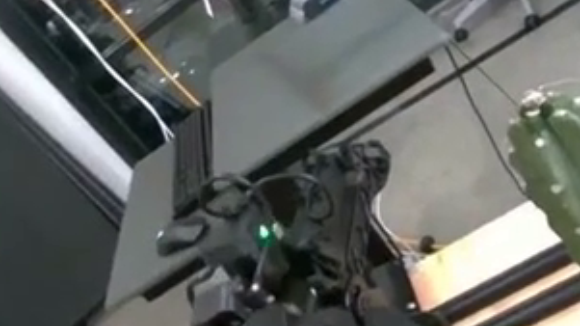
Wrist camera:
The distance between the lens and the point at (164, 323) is 2.82 m.
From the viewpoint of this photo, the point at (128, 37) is 3.62 m away.
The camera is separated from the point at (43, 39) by 3.50 m.
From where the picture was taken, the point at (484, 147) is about 2.45 m away.
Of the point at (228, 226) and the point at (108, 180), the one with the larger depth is the point at (108, 180).
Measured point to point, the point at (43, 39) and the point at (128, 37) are 0.46 m apart.
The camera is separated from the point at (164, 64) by 3.67 m.
